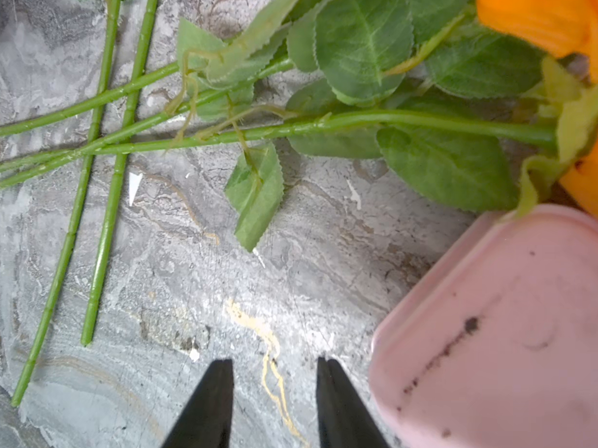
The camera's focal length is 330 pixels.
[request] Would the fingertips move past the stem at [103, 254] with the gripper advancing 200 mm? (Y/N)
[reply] Y.
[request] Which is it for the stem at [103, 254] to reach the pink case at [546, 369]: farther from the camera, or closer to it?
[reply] Closer.
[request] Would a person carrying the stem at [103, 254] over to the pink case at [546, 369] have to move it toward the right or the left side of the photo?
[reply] Right.
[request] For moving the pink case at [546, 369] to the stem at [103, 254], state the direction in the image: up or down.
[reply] Up.
